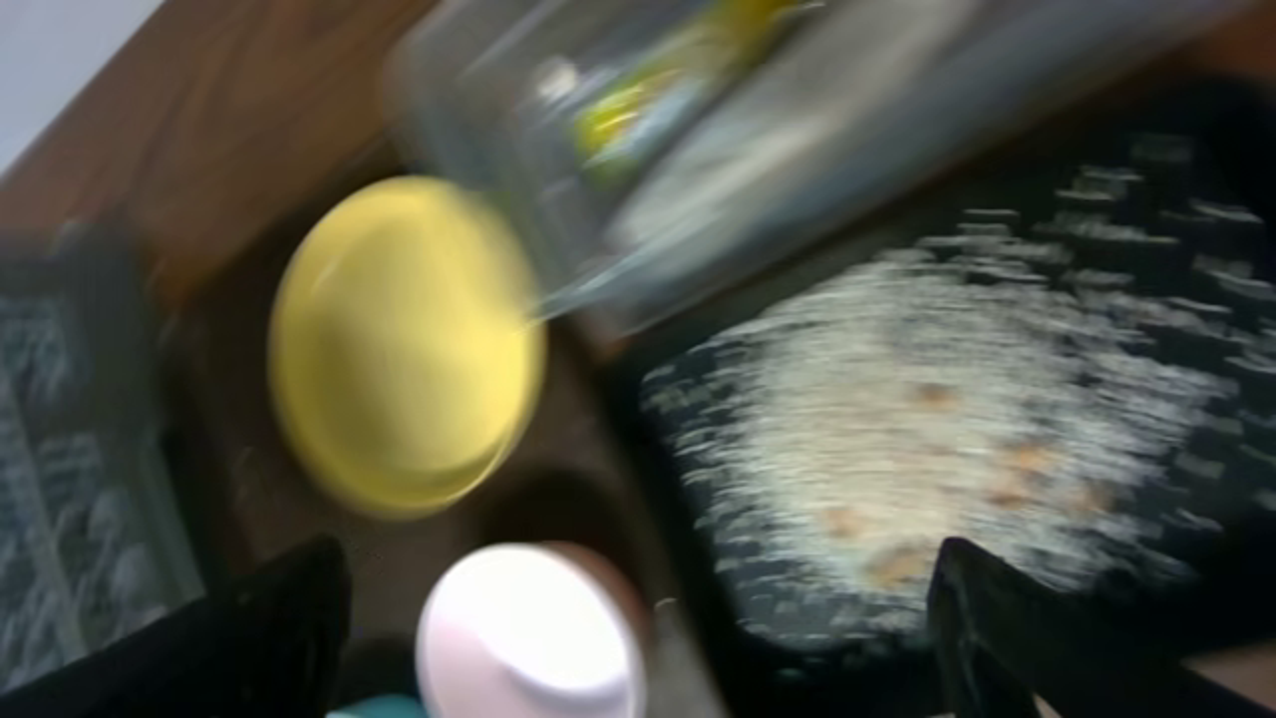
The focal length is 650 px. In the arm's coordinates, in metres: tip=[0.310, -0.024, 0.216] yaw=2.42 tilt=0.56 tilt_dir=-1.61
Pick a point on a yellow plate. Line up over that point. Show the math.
Yellow plate: at (405, 330)
Where the gripper would land: (811, 430)
Offset right in the picture ≈ -0.234 m
Offset up in the picture ≈ 0.049 m
Picture right, in the arm's axes = (cos(yaw), sin(yaw)) = (cos(2.42), sin(2.42)) = (-0.751, 0.661)
Picture up, in the arm's axes = (-sin(yaw), cos(yaw)) = (-0.661, -0.751)
Move = offset right * picture right + offset up * picture up = -0.234 * (-0.751, 0.661) + 0.049 * (-0.661, -0.751) = (0.143, -0.191) m
Target = tip + move = (0.310, -0.024) + (0.143, -0.191) = (0.453, -0.215) m
Length of the move = sqrt(0.143^2 + (-0.191)^2) = 0.239 m
Lined up before moving (within 0.02 m)? 0.239 >= 0.02, so no
